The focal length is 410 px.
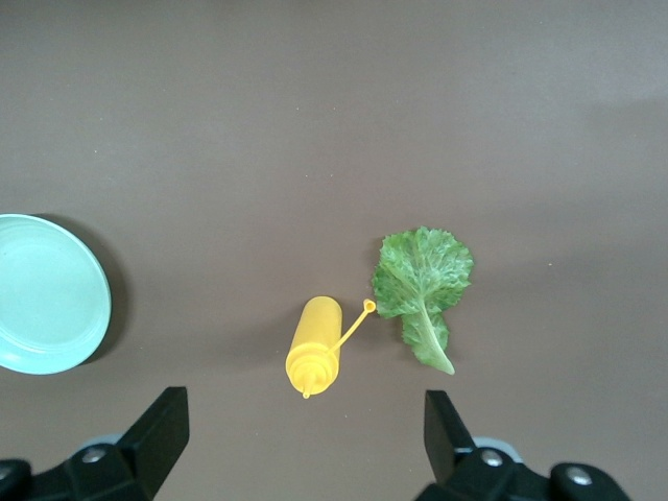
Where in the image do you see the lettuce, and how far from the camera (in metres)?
(421,281), 0.460 metres

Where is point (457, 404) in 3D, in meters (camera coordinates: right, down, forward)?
(0.155, 0.195, 0.515)

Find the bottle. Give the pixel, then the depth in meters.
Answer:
[313,360], 0.345 meters

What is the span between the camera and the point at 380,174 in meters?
0.458

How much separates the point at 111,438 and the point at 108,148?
1.257 ft

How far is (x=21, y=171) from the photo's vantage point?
1.539ft

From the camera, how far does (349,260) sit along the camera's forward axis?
0.479 meters

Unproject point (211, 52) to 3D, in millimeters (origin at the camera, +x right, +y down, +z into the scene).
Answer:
(-136, -217, 436)

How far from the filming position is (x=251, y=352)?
50.8 centimetres

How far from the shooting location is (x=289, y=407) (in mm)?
523

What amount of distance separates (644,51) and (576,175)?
140mm

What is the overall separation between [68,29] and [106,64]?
52 millimetres

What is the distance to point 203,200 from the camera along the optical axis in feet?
1.541

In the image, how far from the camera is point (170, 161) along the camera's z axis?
46.1cm

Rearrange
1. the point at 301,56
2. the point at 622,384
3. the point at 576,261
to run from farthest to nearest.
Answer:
the point at 622,384 > the point at 576,261 > the point at 301,56

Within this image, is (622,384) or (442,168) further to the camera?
(622,384)

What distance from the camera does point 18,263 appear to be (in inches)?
19.12

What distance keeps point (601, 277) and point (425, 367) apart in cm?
23.5
